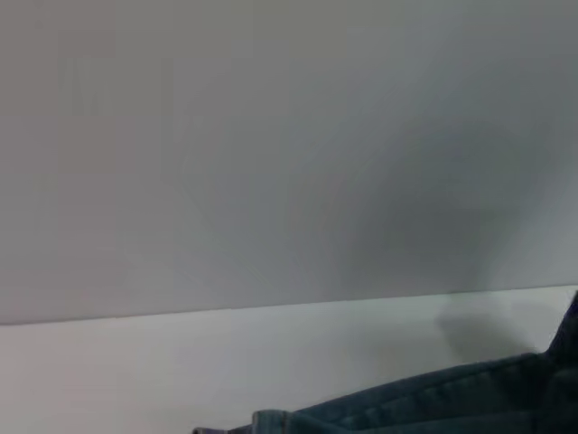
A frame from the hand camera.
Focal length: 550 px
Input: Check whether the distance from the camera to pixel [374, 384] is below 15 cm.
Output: No
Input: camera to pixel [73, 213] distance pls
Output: 27.8 cm
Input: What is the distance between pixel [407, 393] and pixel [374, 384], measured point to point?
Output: 2.1 cm
